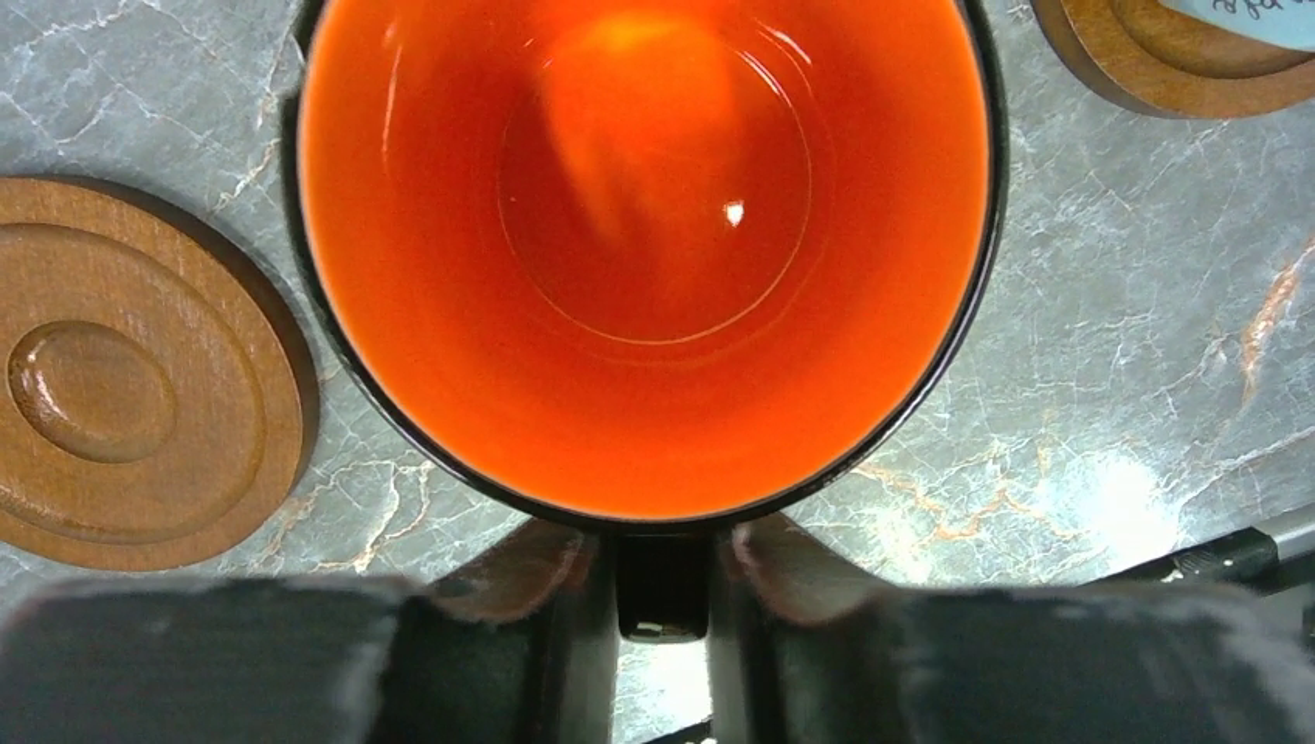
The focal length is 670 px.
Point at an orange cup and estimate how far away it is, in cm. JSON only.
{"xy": [644, 248], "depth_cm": 14.3}
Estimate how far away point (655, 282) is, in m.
0.14
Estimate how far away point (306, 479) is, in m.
0.20
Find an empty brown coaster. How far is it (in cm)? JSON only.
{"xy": [132, 372], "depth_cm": 17.5}
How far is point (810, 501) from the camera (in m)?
0.21
